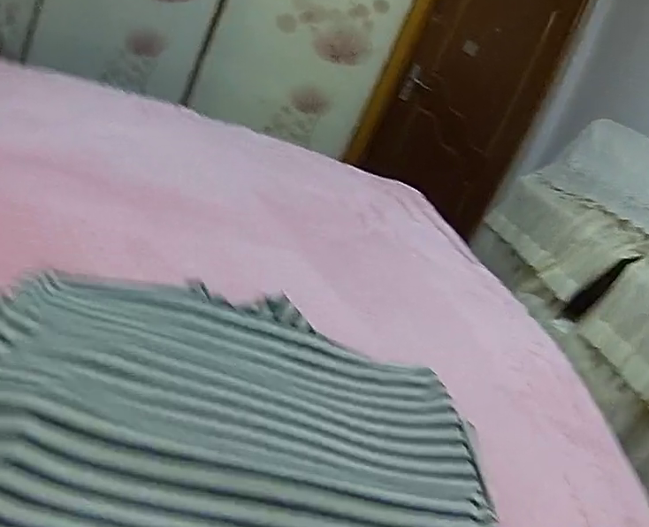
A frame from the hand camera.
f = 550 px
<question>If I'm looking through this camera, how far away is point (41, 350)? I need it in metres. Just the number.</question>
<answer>0.350</answer>
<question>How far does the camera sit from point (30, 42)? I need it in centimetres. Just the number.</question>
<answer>188.8</answer>
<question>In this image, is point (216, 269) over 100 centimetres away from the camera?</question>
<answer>Nope</answer>
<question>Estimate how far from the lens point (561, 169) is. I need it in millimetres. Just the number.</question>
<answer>2075</answer>
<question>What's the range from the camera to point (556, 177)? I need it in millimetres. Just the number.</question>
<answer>2049</answer>
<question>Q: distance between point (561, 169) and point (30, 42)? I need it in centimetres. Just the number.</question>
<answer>218.6</answer>
